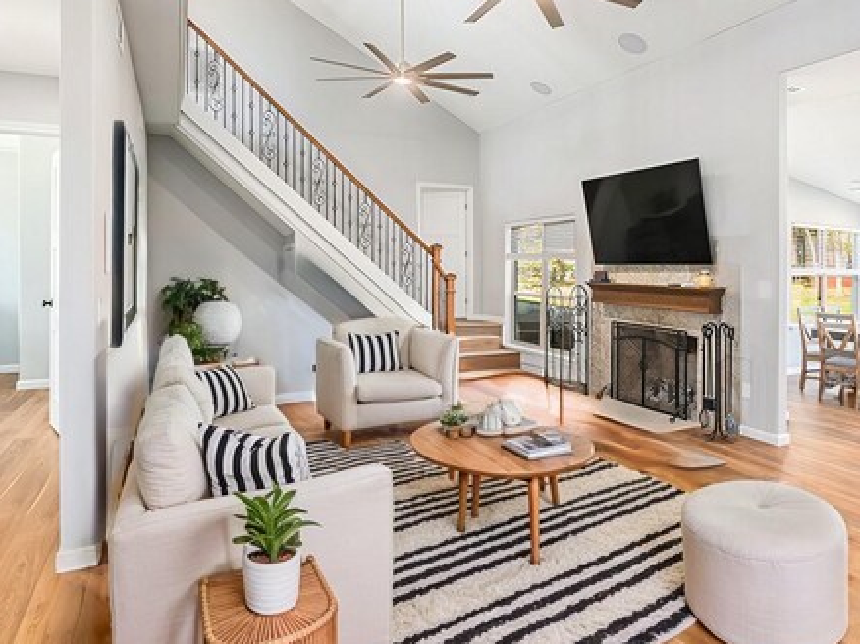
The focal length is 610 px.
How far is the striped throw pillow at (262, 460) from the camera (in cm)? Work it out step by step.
Opposite edges: (202, 461), (309, 462)
Actual size ≈ 37.2 cm
Size in the image = √((309 - 202)² + (462 - 461)²) = 107 px
Distance from the camera = focal length · actual size / size in the image = 610 · 37.2 / 107 = 212.1 cm
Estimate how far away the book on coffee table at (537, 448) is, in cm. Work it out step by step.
Opposite edges: (509, 451), (568, 439)
Actual size ≈ 31.5 cm
Size in the image = √((568 - 509)² + (451 - 439)²) = 60 px
Distance from the camera = focal length · actual size / size in the image = 610 · 31.5 / 60 = 320.2 cm
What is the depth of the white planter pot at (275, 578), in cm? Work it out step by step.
Opposite edges: (254, 551), (254, 612)
Actual size ≈ 16.6 cm
Size in the image = 612 - 551 = 61 px
Distance from the camera = focal length · actual size / size in the image = 610 · 16.6 / 61 = 166.0 cm
